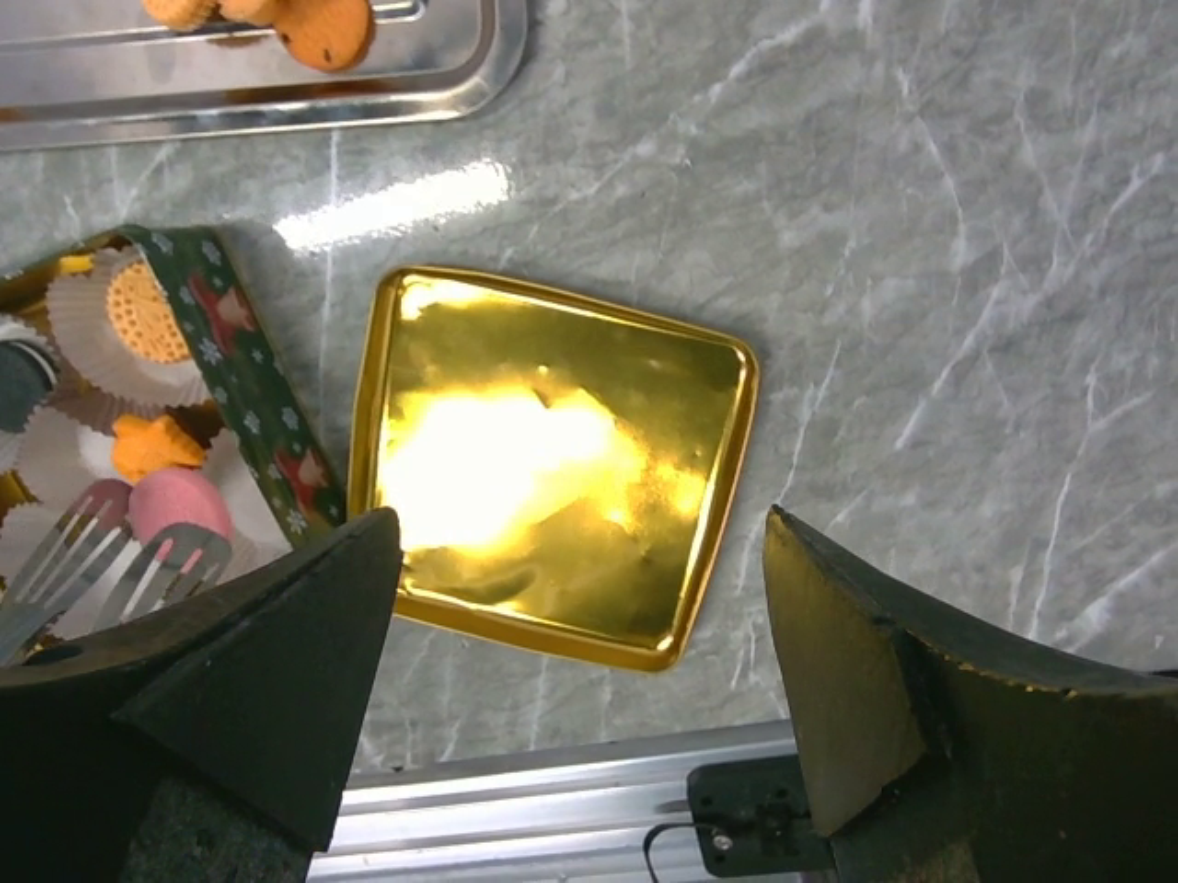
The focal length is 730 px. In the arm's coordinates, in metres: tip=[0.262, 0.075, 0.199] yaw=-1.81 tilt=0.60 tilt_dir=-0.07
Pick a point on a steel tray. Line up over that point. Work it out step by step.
Steel tray: at (92, 74)
Going straight down, the gripper lands at: (644, 361)
Gap right in the picture ≈ -0.246 m
Gap up in the picture ≈ 0.125 m
Picture right, in the arm's axes = (cos(yaw), sin(yaw)) = (cos(-1.81), sin(-1.81)) = (-0.237, -0.972)
Picture up, in the arm's axes = (-sin(yaw), cos(yaw)) = (0.972, -0.237)
Move = gap right * picture right + gap up * picture up = -0.246 * (-0.237, -0.972) + 0.125 * (0.972, -0.237) = (0.180, 0.209) m
Goal = tip + move = (0.262, 0.075) + (0.180, 0.209) = (0.442, 0.284) m
Distance to move = sqrt(0.180^2 + 0.209^2) = 0.276 m
Already lined up (within 0.02 m)? 0.276 >= 0.02, so no
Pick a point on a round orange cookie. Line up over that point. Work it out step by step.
Round orange cookie: at (324, 35)
Going straight down, the gripper lands at: (644, 361)
Gap right in the picture ≈ -0.132 m
Gap up in the picture ≈ 0.135 m
Picture right, in the arm's axes = (cos(yaw), sin(yaw)) = (cos(-1.81), sin(-1.81)) = (-0.237, -0.972)
Picture up, in the arm's axes = (-sin(yaw), cos(yaw)) = (0.972, -0.237)
Move = gap right * picture right + gap up * picture up = -0.132 * (-0.237, -0.972) + 0.135 * (0.972, -0.237) = (0.163, 0.096) m
Goal = tip + move = (0.262, 0.075) + (0.163, 0.096) = (0.425, 0.171) m
Distance to move = sqrt(0.163^2 + 0.096^2) = 0.189 m
Already lined up (within 0.02 m)? 0.189 >= 0.02, so no
